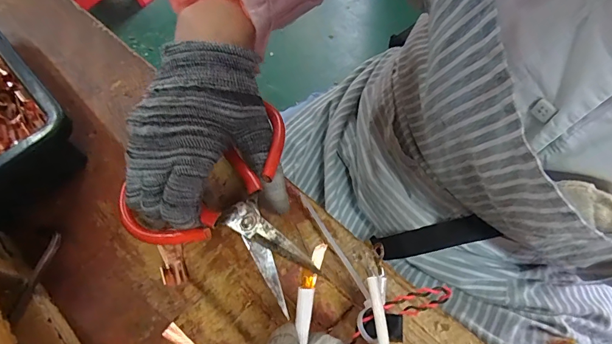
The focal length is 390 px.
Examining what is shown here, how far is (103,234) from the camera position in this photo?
0.293m

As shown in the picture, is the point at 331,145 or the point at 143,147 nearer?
the point at 143,147

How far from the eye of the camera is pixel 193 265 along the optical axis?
0.282m

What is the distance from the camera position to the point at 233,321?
263 millimetres

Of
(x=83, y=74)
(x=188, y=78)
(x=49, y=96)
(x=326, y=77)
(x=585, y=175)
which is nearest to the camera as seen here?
(x=585, y=175)

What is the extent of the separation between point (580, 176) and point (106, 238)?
12.34 inches

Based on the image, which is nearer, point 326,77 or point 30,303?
point 30,303

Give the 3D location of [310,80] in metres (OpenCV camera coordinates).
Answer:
(0.014, -0.282, 1.189)

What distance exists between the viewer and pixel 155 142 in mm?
228

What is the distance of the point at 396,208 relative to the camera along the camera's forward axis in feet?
1.248

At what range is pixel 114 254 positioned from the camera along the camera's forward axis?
286 mm

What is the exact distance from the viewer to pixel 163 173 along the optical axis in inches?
8.96

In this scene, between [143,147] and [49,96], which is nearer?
[143,147]

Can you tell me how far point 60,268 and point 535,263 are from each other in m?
0.403

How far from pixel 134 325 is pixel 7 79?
0.242 metres

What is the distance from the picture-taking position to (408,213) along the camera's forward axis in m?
0.372

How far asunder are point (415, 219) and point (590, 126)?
0.185 m

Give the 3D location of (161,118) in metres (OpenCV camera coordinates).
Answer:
(-0.086, -0.032, 0.230)

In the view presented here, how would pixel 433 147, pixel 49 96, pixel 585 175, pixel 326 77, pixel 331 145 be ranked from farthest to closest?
1. pixel 326 77
2. pixel 331 145
3. pixel 433 147
4. pixel 49 96
5. pixel 585 175

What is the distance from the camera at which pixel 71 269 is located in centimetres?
28.3

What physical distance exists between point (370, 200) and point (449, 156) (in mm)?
137

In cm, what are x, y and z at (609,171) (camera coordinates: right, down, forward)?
(15.8, 0.0, 20.1)

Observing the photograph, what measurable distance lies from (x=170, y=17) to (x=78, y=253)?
50.43 inches
